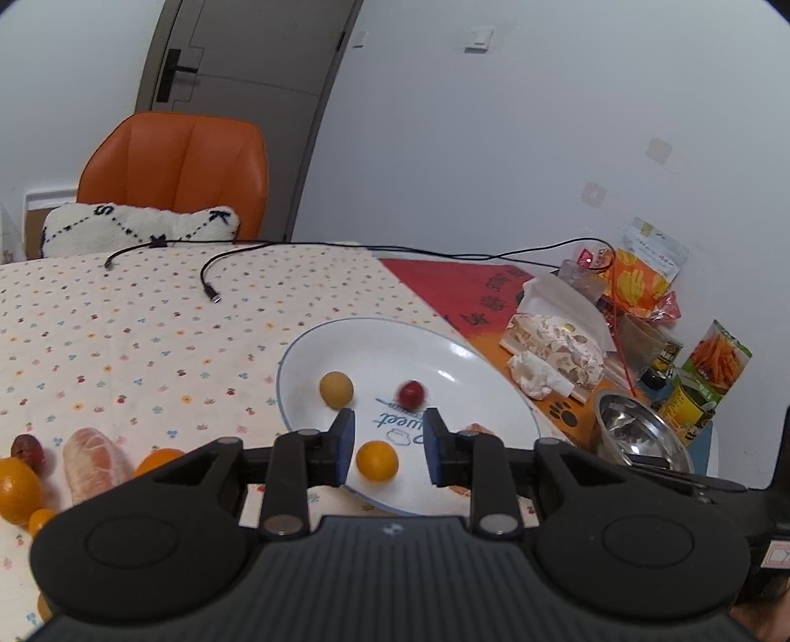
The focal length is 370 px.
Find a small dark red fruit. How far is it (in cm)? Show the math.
Position in the image: (413, 393)
Opposite edges: (402, 407), (420, 383)
Apparent span = √((420 - 402)² + (407 - 383)²) = 30 px
True span ≈ 2.4 cm
Depth = focal length · true span / apparent span = 370 · 2.4 / 30 = 29.6 cm
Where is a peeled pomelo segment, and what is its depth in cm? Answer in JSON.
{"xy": [94, 466], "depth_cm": 14.4}
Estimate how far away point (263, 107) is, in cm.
134.6
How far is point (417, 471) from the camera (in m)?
0.247
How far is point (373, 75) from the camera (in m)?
1.243
